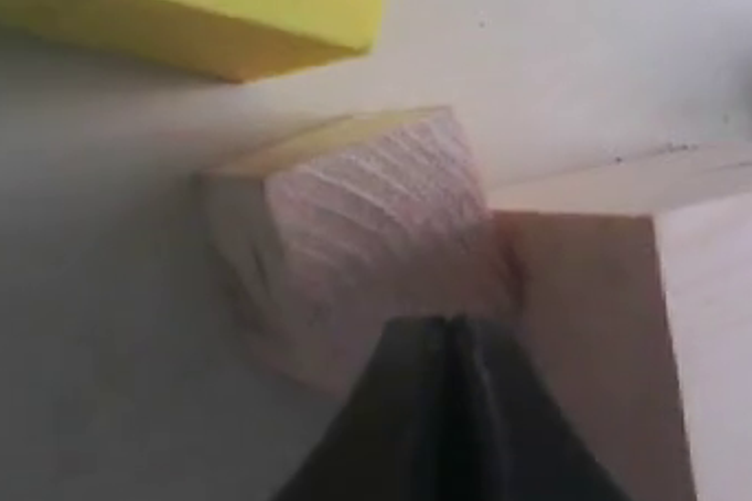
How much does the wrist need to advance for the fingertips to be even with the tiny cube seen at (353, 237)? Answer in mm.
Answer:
57mm
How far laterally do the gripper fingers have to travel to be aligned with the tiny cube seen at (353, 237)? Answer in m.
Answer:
left by 0.017m
